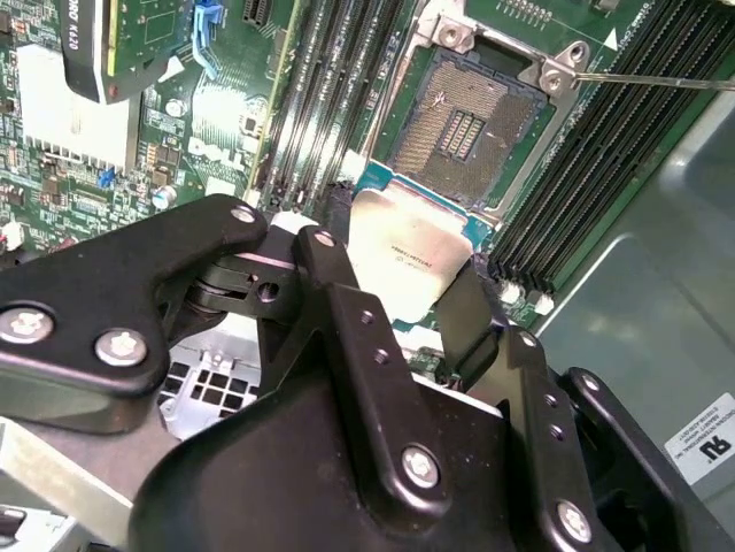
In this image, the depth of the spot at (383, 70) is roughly 0.185 m.
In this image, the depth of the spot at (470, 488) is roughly 0.072 m.
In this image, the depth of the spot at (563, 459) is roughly 0.080 m.
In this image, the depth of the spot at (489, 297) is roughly 0.136 m.
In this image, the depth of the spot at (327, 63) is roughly 0.183 m.
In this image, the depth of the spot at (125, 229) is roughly 0.082 m.
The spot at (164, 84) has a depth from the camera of 0.192 m.
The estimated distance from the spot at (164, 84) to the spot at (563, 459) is 0.200 m.
